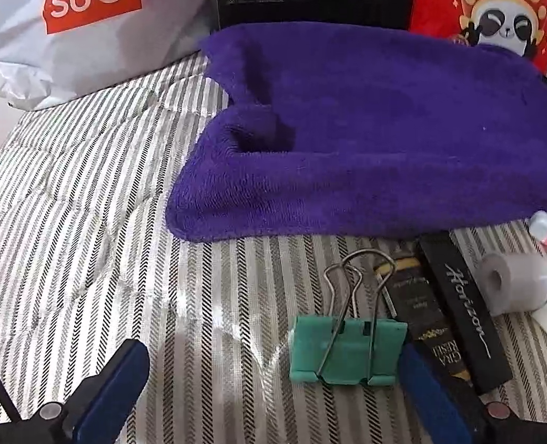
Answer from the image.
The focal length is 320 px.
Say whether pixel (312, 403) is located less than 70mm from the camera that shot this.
no
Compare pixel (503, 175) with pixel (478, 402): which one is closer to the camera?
pixel (478, 402)
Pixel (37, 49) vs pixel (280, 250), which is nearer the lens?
pixel (280, 250)
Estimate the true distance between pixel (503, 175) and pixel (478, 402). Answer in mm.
119
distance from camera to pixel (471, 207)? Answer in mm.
144
